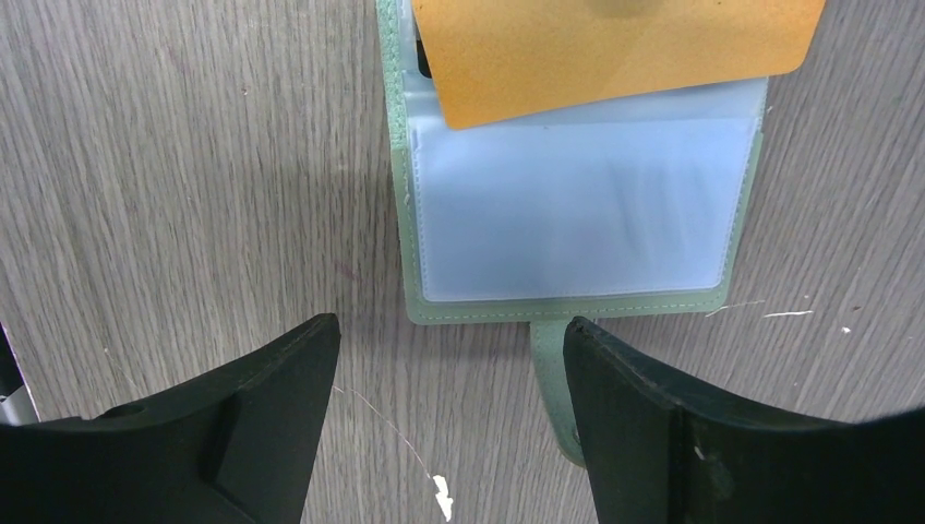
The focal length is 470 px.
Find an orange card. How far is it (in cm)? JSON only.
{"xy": [528, 57], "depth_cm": 11.1}
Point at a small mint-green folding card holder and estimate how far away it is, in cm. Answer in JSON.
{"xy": [573, 206], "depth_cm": 13.4}
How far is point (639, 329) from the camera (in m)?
0.164
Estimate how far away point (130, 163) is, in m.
0.132
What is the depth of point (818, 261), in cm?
15.6
